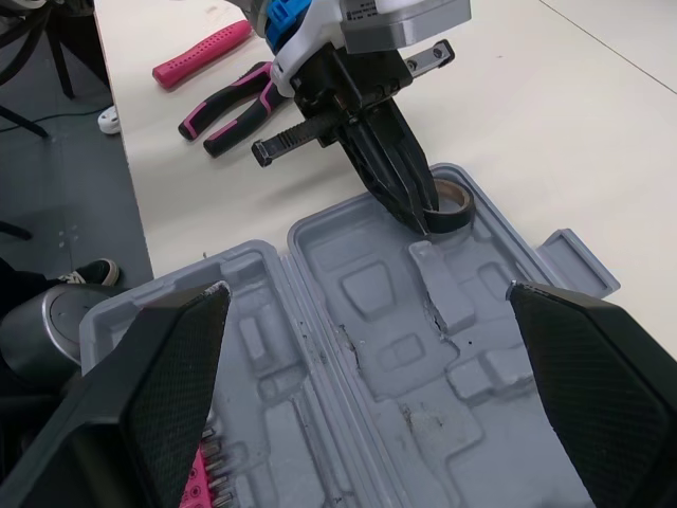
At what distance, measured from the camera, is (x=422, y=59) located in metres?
0.232

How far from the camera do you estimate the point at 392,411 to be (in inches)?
7.56

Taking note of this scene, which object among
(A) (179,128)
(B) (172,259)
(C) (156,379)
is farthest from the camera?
(A) (179,128)

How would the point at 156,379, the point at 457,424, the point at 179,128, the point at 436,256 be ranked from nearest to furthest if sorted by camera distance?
1. the point at 156,379
2. the point at 457,424
3. the point at 436,256
4. the point at 179,128

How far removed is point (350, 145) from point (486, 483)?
17.7cm

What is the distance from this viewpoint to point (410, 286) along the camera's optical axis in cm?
23.6

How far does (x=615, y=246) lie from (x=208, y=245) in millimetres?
254

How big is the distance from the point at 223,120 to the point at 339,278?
0.184 m

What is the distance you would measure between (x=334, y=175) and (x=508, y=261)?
0.132 metres

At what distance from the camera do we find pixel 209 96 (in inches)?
13.16

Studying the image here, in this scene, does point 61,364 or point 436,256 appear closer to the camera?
point 436,256

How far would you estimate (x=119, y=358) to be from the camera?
6.3 cm

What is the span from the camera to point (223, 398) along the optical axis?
21.6cm

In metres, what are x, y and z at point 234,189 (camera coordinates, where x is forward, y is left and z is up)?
(0.302, 0.077, 0.049)

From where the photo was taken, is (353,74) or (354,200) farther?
(354,200)

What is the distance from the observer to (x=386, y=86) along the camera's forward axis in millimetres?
204

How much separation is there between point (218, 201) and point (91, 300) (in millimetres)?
161

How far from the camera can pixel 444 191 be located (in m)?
0.251

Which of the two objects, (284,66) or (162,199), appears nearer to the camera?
(284,66)

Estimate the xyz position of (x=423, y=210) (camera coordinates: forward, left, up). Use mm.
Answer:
(230, -46, 26)

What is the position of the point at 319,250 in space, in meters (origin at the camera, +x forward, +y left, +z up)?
(0.257, 0.012, 0.004)

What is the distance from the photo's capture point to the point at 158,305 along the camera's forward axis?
3.04 inches

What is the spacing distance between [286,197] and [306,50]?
11.7cm
